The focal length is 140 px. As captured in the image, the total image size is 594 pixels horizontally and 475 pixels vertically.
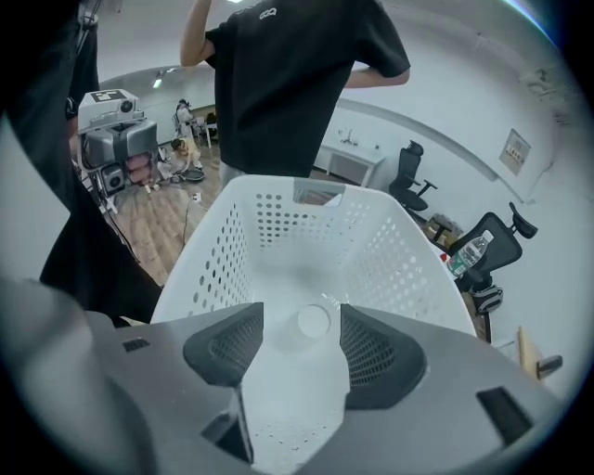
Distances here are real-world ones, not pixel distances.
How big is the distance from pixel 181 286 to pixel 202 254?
39mm

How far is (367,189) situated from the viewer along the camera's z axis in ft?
0.680

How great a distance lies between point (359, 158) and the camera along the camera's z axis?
146.3cm

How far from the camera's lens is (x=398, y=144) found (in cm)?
167.9

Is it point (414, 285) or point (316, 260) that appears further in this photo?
point (316, 260)

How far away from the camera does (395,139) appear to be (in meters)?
1.665

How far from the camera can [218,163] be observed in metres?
2.649

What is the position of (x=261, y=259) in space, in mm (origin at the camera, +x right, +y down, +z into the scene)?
(-85, 49, 318)

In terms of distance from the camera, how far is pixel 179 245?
118.8 centimetres

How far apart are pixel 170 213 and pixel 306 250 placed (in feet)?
6.850

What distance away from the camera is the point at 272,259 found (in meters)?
0.320

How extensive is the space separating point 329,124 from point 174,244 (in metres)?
2.942

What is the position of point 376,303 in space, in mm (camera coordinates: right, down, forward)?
(140, 118, 219)

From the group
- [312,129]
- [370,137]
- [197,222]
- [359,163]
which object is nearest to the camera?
[312,129]

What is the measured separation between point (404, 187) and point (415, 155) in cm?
52.1

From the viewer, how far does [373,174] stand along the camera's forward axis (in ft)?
7.204

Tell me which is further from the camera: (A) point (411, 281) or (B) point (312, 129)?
(B) point (312, 129)
